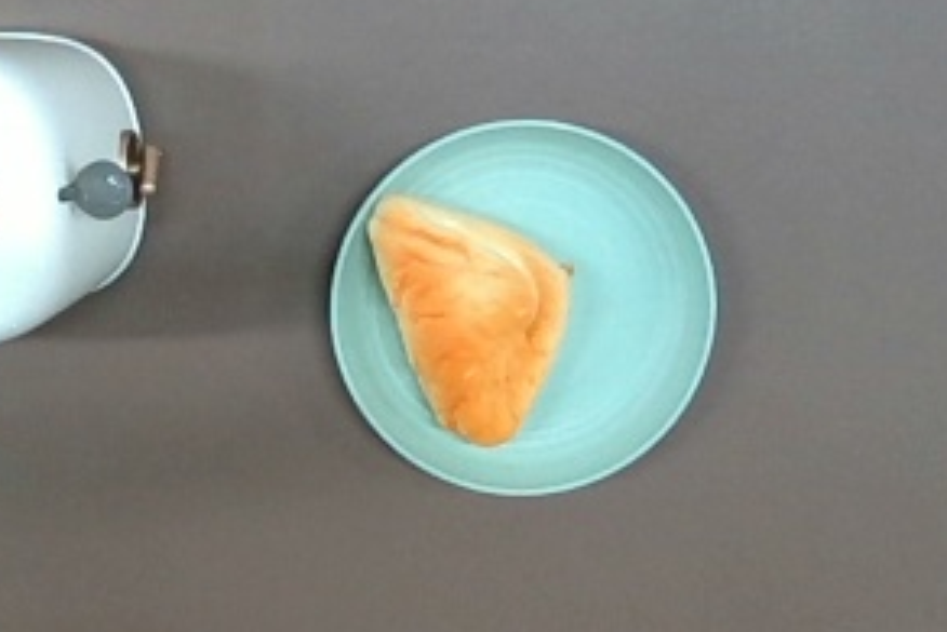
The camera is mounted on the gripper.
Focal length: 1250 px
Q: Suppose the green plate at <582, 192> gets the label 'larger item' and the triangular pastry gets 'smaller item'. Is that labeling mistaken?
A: no
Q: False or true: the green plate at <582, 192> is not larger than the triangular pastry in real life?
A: false
